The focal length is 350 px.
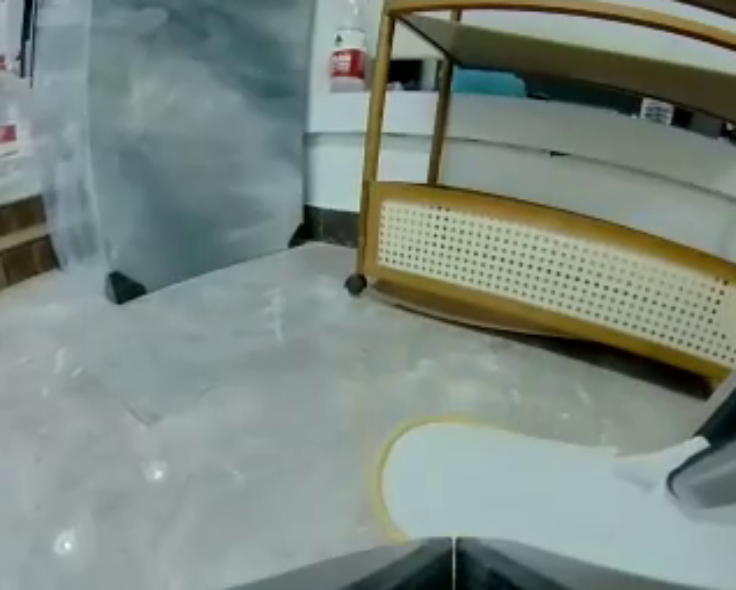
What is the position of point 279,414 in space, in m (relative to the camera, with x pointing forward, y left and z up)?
(0.356, 0.095, -0.122)

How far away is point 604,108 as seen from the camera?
2.208 feet

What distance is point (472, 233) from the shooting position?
1.593 ft

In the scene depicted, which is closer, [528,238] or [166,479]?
[166,479]

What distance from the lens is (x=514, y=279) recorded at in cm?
46.3

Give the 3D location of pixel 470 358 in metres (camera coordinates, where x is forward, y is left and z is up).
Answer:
(0.458, -0.138, -0.086)

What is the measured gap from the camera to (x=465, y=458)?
200mm

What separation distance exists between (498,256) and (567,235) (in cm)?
10.0

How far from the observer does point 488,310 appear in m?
0.515

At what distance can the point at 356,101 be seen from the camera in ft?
2.876

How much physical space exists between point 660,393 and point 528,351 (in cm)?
20.7

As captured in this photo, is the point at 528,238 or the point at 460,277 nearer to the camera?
the point at 528,238

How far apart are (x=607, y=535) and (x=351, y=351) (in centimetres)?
37.5

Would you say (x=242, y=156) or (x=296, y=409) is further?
(x=242, y=156)

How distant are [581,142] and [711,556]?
0.704m

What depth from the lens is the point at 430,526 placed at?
0.593 feet

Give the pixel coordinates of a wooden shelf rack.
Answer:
[628, 112]

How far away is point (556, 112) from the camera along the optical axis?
0.604 m

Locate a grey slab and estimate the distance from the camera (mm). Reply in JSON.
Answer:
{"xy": [191, 91], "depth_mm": 652}
